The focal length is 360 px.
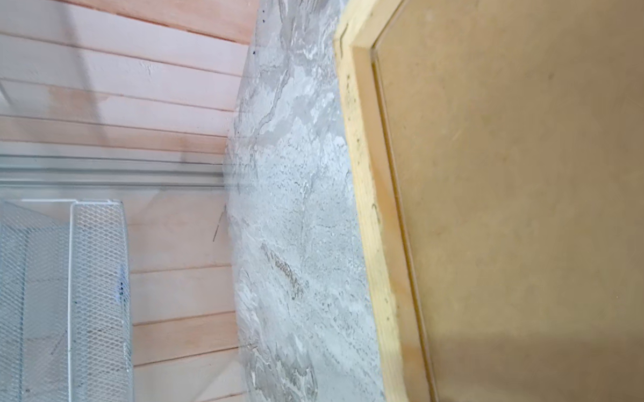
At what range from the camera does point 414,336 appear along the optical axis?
109 millimetres

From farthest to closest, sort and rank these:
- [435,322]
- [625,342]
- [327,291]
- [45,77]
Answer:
[45,77]
[327,291]
[435,322]
[625,342]

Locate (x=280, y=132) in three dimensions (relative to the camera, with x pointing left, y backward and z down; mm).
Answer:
(29, -280, -46)

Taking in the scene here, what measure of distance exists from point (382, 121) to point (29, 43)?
39.2 cm

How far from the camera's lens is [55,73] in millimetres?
415

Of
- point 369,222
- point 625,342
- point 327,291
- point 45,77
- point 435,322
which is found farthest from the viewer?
point 45,77

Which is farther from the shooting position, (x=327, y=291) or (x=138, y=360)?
(x=138, y=360)

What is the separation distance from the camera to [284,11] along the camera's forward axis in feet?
0.871

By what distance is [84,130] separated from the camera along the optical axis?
0.513m

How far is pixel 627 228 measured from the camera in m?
0.058

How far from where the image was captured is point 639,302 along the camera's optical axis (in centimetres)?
5.6

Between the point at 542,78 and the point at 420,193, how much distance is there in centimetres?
4.6

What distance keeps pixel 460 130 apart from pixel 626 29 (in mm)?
40

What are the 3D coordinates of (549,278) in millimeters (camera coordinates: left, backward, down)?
(-49, -71, 16)

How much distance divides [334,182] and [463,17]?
0.356 feet

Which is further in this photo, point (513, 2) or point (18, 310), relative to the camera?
point (18, 310)

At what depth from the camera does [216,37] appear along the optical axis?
1.245 feet

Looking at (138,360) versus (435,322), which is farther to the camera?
(138,360)

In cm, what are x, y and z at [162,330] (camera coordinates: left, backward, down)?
(23.8, -55.9, 18.7)

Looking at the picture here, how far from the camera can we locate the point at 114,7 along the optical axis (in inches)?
13.58

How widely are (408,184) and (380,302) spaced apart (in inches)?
1.51

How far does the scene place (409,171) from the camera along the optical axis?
0.116 metres

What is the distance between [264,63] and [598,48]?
0.937 feet
